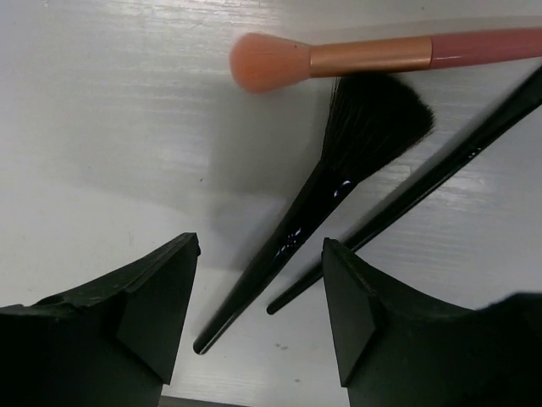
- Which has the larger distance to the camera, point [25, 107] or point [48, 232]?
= point [48, 232]
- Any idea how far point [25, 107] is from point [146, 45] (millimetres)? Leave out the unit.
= 64
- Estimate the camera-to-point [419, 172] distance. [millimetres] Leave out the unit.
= 141
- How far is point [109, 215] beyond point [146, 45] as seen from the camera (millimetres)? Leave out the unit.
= 46
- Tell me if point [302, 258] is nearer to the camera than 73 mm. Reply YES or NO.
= NO
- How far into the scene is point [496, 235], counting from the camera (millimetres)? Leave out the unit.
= 155
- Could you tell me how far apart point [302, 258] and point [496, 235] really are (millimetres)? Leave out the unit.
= 92
